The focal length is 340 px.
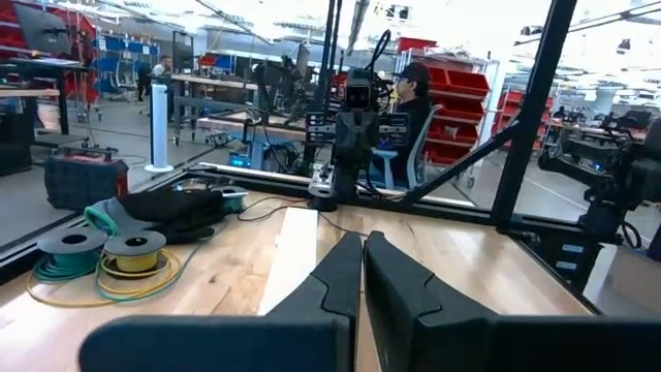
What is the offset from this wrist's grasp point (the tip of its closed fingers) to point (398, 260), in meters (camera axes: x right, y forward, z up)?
(0.006, -0.028, 0.001)

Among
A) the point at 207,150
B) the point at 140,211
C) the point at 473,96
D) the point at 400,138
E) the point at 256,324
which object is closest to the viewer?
the point at 256,324

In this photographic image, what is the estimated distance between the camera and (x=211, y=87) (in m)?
3.396

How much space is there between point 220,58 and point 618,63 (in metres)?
4.546

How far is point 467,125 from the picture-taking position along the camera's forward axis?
2491mm

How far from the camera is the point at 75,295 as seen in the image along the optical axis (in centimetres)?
36.3

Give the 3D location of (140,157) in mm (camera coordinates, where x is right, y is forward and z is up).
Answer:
(-1796, 3112, 288)

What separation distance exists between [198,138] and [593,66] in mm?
4644

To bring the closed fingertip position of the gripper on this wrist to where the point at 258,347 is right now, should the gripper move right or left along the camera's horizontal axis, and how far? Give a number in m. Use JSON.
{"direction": "left", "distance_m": 0.018}

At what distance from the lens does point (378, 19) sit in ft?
11.436

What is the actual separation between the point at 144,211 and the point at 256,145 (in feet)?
4.743

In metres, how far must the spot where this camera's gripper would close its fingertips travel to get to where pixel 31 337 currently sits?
0.365

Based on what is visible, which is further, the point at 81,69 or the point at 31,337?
the point at 81,69

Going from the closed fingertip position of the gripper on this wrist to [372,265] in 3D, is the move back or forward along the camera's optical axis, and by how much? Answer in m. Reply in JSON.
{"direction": "back", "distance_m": 0.023}

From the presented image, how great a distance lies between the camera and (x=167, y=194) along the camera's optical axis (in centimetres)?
54.5

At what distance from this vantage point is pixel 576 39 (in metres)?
3.783

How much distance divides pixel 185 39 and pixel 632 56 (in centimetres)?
510.6

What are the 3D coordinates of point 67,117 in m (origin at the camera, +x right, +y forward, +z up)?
(-2.795, 3.486, 0.748)

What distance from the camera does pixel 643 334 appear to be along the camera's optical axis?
0.034 metres

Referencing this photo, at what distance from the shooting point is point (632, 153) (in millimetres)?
688

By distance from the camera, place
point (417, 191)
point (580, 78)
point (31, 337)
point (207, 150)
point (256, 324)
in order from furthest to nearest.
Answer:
point (580, 78)
point (207, 150)
point (417, 191)
point (31, 337)
point (256, 324)

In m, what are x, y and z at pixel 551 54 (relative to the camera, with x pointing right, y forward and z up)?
(0.420, 0.637, 0.258)

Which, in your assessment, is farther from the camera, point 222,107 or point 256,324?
point 222,107

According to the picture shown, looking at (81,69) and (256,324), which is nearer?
(256,324)

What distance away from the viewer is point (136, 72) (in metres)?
4.245

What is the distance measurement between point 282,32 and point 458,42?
6.270 ft

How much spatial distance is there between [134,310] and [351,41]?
3485mm
